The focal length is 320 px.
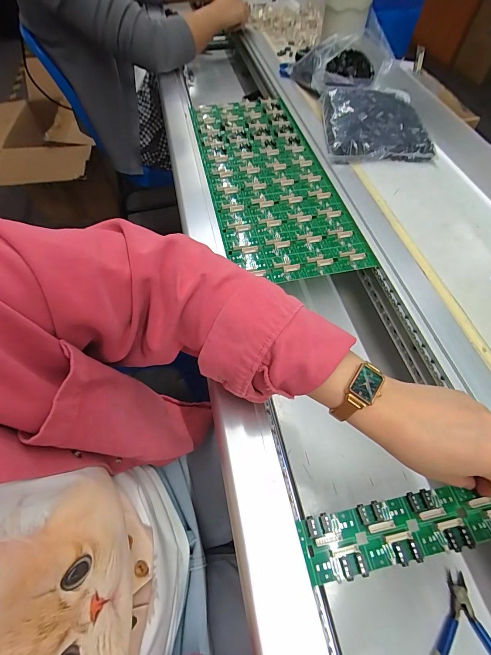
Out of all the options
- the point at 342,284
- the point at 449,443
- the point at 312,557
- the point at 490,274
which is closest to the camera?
the point at 449,443

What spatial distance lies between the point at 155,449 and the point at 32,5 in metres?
0.90

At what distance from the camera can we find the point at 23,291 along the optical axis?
175 millimetres

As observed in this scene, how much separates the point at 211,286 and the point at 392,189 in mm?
374

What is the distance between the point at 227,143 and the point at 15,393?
0.53m

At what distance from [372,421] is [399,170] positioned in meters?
0.43

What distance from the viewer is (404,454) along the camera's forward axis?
22.3 centimetres

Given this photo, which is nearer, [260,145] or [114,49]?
[260,145]

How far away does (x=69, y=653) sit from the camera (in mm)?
174

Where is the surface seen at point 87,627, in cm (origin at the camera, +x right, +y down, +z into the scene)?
(-9.3, 17.7, 18.7)

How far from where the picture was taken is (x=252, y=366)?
0.23 m

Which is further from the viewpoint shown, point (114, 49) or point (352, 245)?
point (114, 49)

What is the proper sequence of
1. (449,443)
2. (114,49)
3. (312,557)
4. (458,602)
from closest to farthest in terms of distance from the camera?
(449,443) < (312,557) < (458,602) < (114,49)

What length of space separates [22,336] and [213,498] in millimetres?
367

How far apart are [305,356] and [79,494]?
0.584ft

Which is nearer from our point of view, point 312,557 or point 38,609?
point 38,609

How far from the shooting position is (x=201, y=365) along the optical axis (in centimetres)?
25.7

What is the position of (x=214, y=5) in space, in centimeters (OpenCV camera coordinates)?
(-7.5, -78.6, 77.3)

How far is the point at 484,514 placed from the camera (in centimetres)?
25.4

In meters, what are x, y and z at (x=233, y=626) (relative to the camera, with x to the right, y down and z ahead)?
(-0.013, 0.332, 0.351)

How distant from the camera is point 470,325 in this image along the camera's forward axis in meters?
0.34

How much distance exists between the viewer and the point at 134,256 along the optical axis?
22.2 cm

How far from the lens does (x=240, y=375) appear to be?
0.777 ft
